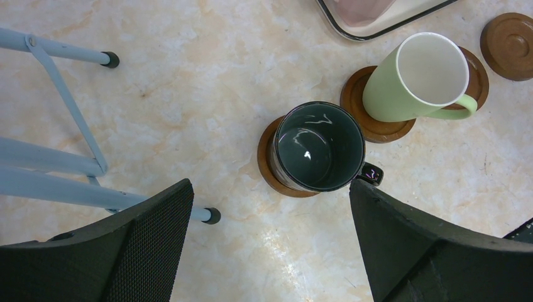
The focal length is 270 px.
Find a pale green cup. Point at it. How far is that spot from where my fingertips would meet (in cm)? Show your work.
Where the fingertips would meet: pixel (270, 186), depth ≈ 14.9 cm
Pale green cup: pixel (417, 83), depth ≈ 33.5 cm
Forward = object depth − fingertip depth = 33.5 − 14.9 = 18.6 cm
Right of the fingertips ≈ 18.1 cm
Down from the fingertips ≈ -10.3 cm
Total distance = √(forward² + right² + down²) = √(18.6² + 18.1² + (-10.3)²) = 27.9 cm
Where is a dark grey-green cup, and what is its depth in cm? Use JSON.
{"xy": [317, 147], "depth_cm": 35.2}
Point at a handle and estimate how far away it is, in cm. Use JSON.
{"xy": [371, 173], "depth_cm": 27.9}
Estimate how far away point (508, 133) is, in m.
0.399
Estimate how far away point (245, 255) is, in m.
0.331
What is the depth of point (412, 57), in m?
0.312
